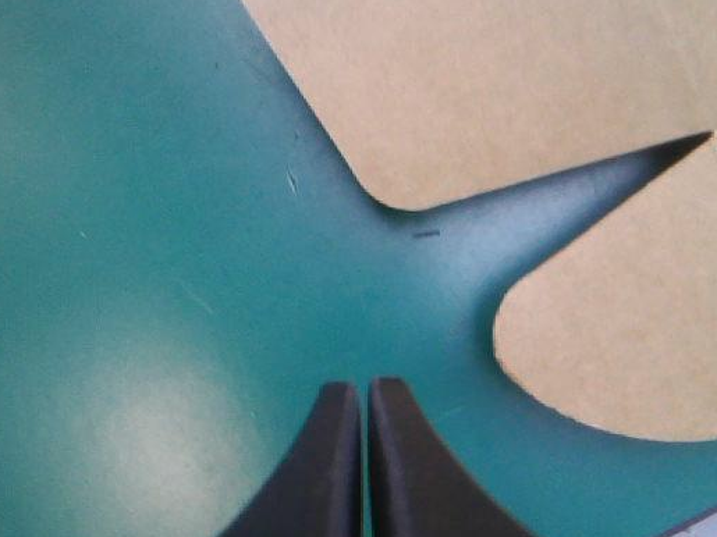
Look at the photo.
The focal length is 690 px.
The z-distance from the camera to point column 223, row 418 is 25.1 cm.
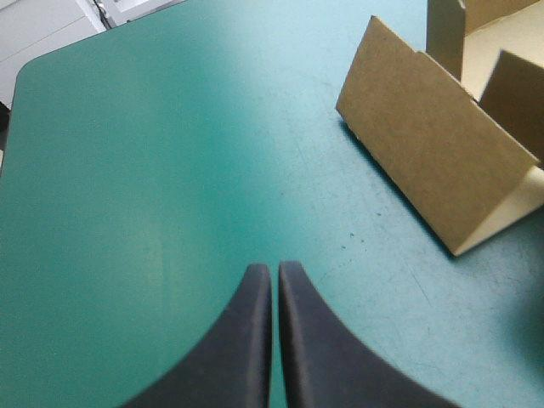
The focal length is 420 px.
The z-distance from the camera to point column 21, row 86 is 61.0 cm.
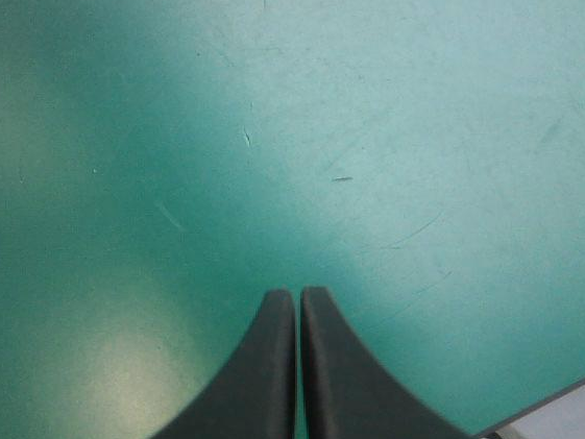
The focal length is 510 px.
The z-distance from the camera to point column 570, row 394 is 25.6 cm.
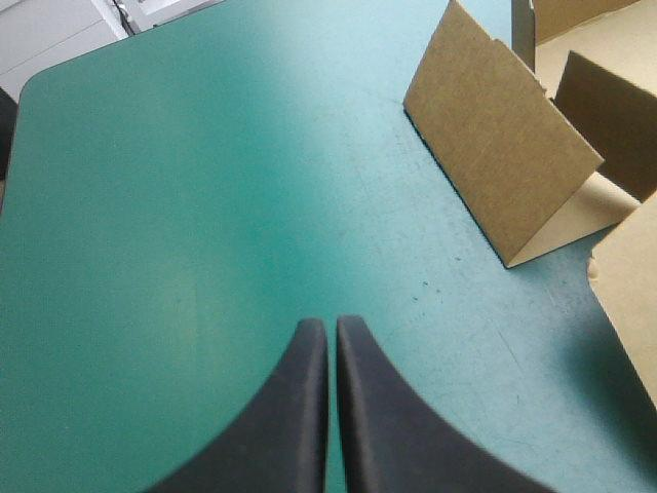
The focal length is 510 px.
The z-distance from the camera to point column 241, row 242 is 42.7 cm.
